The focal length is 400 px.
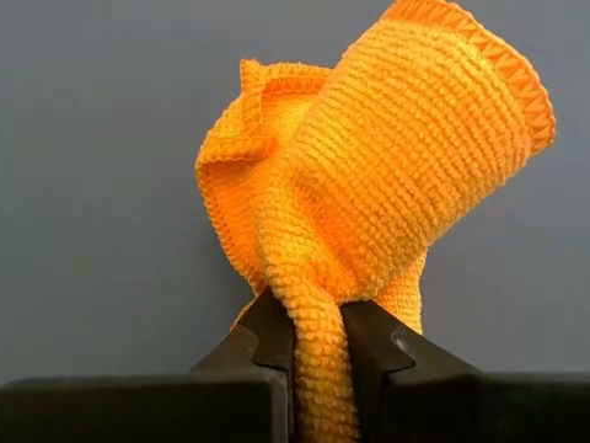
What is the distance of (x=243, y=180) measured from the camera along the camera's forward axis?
0.333ft

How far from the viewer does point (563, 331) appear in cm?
16.5

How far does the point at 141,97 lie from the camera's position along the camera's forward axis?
0.527 ft

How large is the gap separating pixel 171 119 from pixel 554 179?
0.571ft

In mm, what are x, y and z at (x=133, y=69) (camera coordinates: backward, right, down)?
(-164, -68, -64)

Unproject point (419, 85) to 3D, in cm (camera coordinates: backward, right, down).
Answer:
(-8.0, 2.4, -2.7)

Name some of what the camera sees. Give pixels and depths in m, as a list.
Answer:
- towel [369, 185]: 0.083 m

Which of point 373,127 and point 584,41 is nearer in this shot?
point 373,127

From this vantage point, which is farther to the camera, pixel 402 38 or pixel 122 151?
pixel 122 151

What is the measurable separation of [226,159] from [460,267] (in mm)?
111

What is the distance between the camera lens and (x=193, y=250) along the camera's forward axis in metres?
0.145

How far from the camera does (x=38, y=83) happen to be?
0.154m

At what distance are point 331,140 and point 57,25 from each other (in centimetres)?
15.0

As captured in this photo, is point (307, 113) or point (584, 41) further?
point (584, 41)

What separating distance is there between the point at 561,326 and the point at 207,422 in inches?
6.92

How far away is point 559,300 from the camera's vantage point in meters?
0.169

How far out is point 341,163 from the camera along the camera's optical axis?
0.273ft

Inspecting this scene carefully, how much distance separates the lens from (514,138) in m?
0.081
